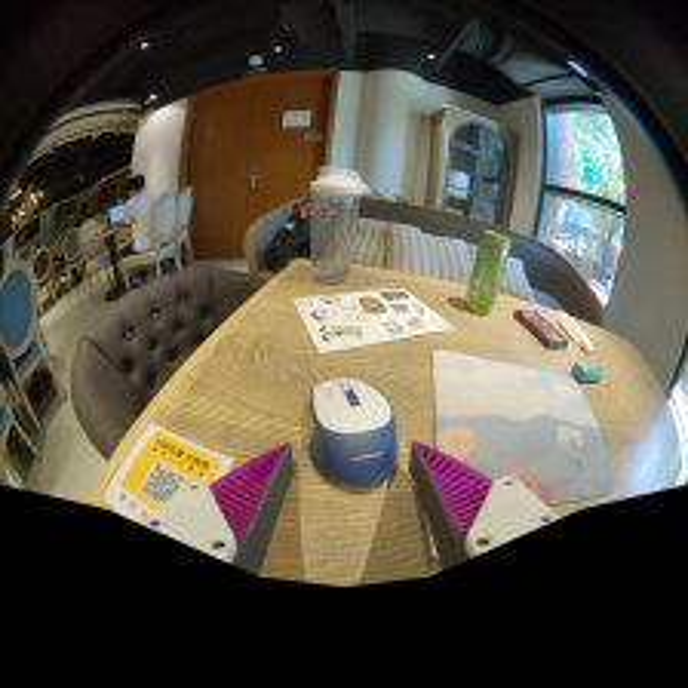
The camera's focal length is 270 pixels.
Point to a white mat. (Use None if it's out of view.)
(517, 416)
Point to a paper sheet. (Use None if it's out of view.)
(373, 314)
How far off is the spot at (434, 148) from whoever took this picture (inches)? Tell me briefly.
Roughly 82.8 in.
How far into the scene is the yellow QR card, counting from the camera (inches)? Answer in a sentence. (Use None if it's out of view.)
Its depth is about 6.5 in.
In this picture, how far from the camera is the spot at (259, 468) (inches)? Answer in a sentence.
It's about 4.6 in away.
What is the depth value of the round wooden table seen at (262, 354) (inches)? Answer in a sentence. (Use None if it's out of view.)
That's 12.4 in.
